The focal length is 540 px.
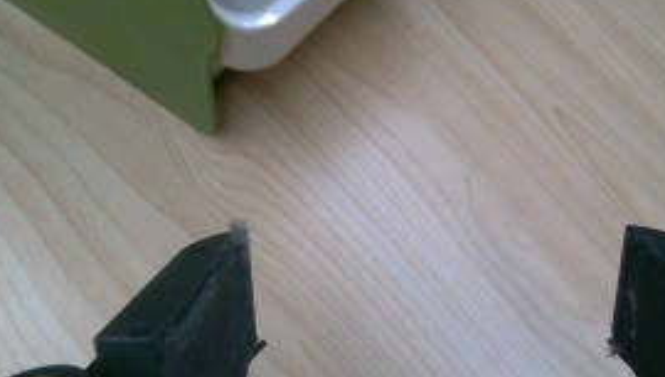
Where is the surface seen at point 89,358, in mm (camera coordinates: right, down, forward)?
(-77, 55, 177)

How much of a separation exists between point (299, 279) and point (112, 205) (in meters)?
0.074

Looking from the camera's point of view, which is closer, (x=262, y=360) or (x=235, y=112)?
(x=262, y=360)

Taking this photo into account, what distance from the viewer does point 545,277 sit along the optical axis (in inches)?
8.00

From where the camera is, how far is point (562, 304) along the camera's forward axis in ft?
0.649

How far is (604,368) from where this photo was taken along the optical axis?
0.186m

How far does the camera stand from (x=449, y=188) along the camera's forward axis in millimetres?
220

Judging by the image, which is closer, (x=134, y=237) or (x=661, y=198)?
(x=134, y=237)

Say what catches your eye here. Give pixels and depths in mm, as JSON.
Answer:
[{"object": "green box", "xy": [104, 1], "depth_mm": 195}]

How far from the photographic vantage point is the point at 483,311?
0.637 feet

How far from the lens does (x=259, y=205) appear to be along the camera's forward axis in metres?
0.210

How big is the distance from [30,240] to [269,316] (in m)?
0.087

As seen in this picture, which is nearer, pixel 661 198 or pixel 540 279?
pixel 540 279

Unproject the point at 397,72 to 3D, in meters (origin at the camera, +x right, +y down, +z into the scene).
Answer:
(0.031, -0.053, 0.250)

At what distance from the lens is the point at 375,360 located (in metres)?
0.183

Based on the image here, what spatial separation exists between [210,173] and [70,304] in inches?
2.63

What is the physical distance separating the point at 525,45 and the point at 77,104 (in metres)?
0.206

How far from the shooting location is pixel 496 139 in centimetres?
23.5
